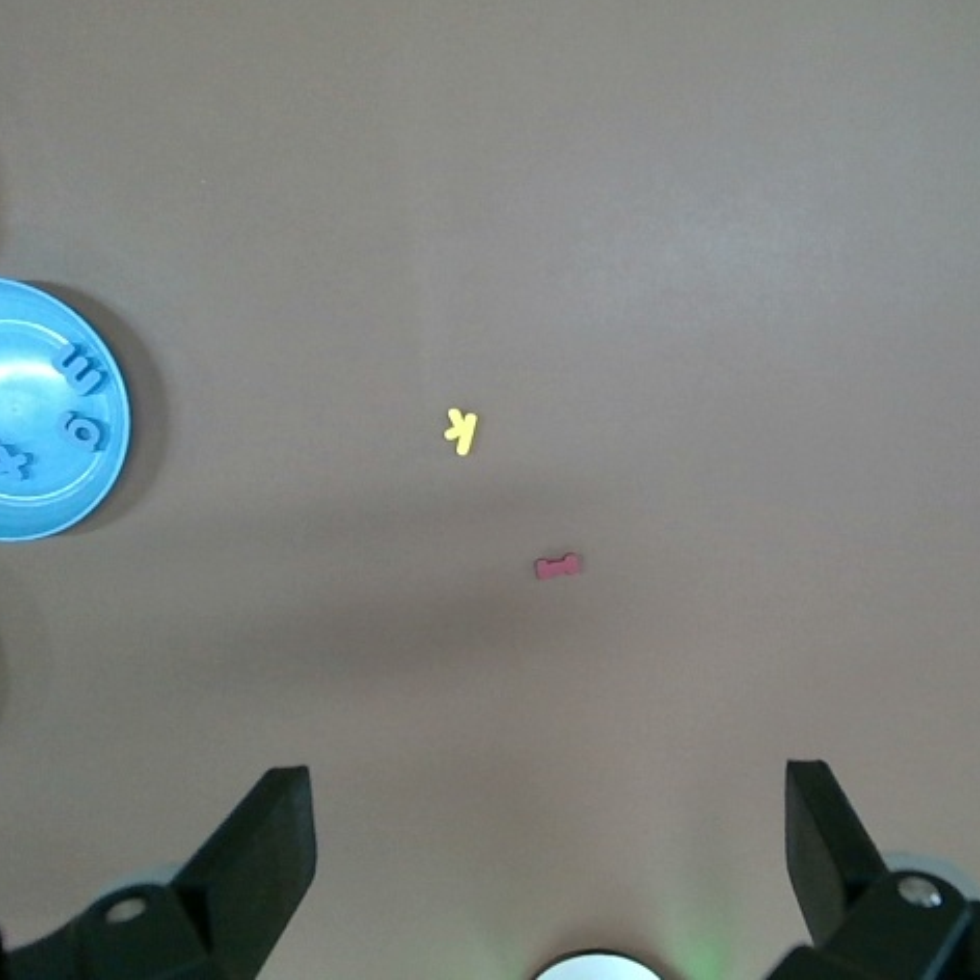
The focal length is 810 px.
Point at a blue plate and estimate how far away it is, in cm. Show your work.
Position in the image: (32, 428)
Edge pixels: (32, 287), (32, 538)
Span in the image = 538 - 287 = 251 px
Actual span ≈ 19.0 cm
Depth = focal length * actual span / span in the image = 810 * 19.0 / 251 = 61.3 cm
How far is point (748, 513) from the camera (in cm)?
64.9
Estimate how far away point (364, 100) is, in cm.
59.0
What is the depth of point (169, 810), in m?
0.682
